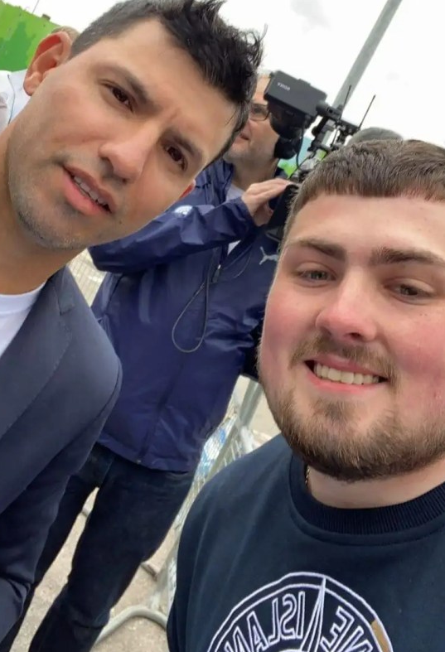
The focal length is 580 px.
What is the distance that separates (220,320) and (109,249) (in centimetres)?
48

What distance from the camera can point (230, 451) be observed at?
325cm

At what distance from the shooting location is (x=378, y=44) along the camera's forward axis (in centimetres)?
333

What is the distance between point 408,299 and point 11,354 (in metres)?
0.87

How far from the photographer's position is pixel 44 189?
1.31 m

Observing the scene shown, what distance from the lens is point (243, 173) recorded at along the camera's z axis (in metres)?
2.51

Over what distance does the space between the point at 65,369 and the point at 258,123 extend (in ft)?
4.68

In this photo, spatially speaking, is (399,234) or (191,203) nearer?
(399,234)

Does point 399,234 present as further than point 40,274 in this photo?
No

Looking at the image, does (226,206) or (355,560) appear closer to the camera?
(355,560)

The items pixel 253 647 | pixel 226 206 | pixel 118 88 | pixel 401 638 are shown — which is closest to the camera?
pixel 401 638

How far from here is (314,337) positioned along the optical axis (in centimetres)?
111

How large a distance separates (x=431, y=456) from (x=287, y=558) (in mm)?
351

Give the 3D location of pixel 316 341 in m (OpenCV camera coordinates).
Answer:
(0.18, 0.03, 1.10)

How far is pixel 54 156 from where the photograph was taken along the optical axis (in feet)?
4.32

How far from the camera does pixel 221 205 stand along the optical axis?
2.12 metres

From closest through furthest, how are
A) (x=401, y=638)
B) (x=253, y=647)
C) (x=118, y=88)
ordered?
1. (x=401, y=638)
2. (x=253, y=647)
3. (x=118, y=88)

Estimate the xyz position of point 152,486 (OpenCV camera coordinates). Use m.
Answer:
(-0.27, 0.62, 2.21)

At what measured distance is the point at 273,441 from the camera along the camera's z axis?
1517 millimetres

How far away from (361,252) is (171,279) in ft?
3.84

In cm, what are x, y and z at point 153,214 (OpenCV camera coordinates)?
(-18, -28, 149)

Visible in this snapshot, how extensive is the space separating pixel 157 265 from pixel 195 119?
32.9 inches

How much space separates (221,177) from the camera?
2.42 meters
